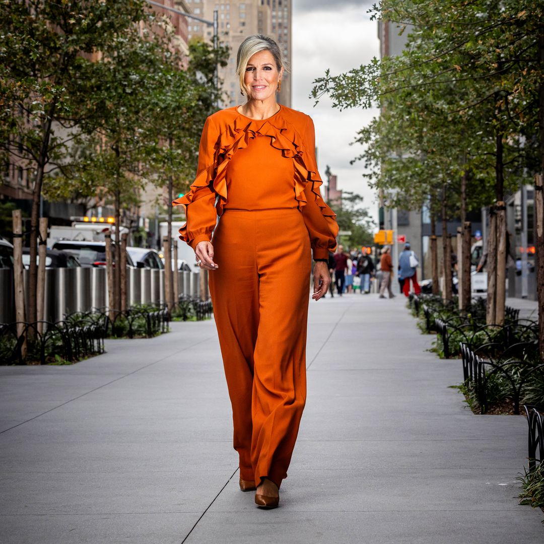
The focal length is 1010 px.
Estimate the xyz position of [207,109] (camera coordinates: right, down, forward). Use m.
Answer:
(-1.72, -4.32, 26.94)

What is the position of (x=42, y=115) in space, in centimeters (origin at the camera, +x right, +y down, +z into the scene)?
(-290, -197, 1276)

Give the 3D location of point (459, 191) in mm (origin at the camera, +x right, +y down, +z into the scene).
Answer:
(4703, -2032, 25438)

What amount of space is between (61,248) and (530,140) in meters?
15.1

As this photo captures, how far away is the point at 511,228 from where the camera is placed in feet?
132

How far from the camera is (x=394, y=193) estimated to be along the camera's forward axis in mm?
29938

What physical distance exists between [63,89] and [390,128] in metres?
9.53

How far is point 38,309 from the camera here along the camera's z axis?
13219mm

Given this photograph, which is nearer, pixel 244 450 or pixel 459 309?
pixel 244 450

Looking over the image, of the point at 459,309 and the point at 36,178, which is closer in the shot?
the point at 36,178

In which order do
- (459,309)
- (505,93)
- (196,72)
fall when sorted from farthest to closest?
(196,72) > (459,309) > (505,93)

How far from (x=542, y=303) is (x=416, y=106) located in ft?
15.0

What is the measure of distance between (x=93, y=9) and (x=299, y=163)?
1025 cm

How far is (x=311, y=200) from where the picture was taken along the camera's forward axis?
16.3 feet

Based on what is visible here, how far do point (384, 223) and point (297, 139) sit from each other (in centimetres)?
6741

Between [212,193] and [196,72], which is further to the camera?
[196,72]

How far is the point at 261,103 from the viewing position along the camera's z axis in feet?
16.2

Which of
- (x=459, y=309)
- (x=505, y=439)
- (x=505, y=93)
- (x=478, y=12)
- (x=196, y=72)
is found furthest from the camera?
(x=196, y=72)

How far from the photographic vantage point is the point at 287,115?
196 inches

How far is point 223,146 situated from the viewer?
4867 millimetres

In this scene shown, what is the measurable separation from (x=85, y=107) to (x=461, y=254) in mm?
6906

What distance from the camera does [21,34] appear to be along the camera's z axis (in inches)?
513

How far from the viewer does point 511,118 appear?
37.4 feet
